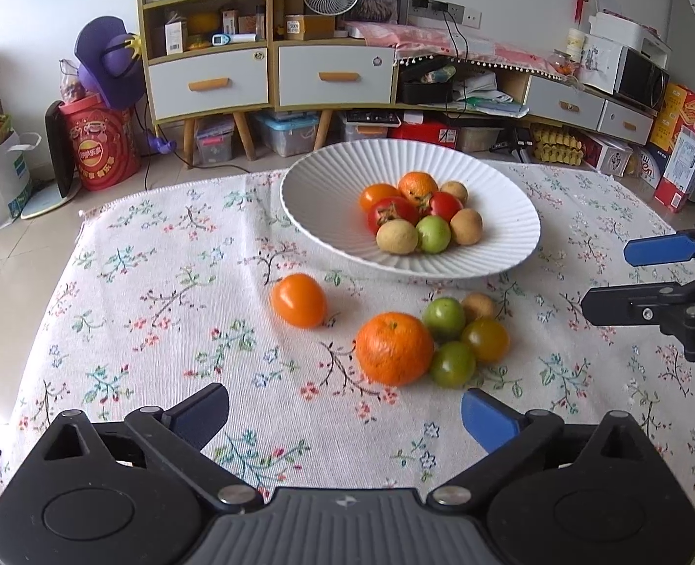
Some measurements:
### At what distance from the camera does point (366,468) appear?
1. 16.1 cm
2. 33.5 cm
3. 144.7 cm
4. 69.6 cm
1

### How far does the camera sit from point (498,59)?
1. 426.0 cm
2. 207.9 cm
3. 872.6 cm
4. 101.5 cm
4

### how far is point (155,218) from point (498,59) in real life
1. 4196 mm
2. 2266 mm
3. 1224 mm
3

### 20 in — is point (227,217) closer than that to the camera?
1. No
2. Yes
2

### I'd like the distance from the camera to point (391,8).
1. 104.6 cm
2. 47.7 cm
1

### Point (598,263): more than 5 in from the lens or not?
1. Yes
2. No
1

